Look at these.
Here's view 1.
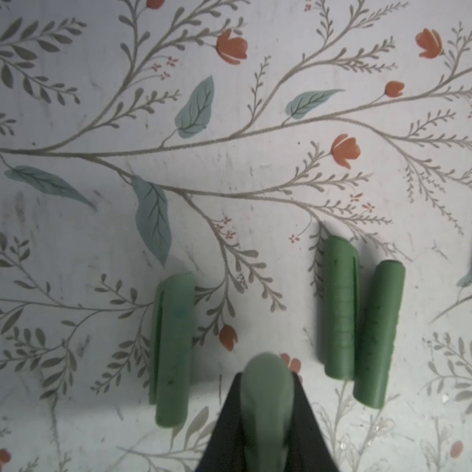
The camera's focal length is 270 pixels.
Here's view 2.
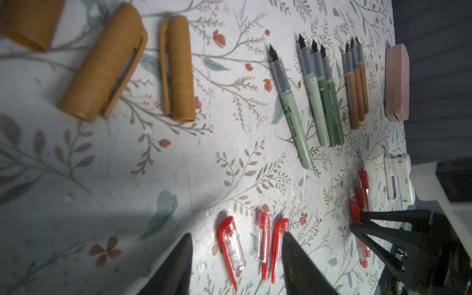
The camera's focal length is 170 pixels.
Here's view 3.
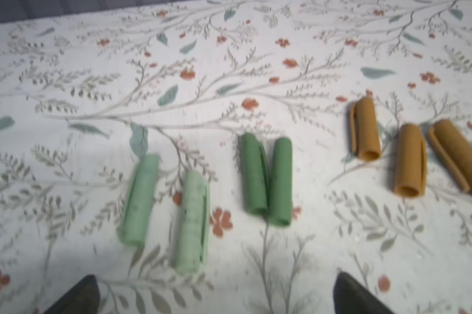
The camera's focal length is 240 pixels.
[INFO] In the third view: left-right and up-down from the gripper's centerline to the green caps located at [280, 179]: right 1.6 inches, up 0.4 inches
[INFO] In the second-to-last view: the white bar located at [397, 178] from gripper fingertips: 17.0 inches
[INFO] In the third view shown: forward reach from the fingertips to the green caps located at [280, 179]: 2.3 inches
